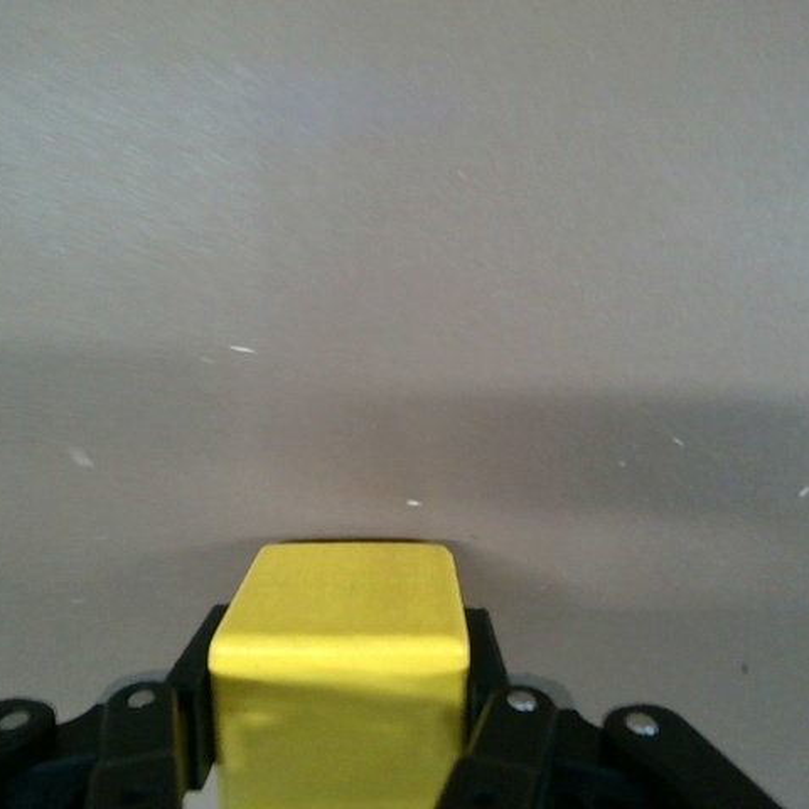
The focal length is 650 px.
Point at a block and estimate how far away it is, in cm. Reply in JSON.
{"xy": [342, 651], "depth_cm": 12.4}
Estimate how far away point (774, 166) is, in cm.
15.6
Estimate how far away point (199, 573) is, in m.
0.182
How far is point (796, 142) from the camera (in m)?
0.155
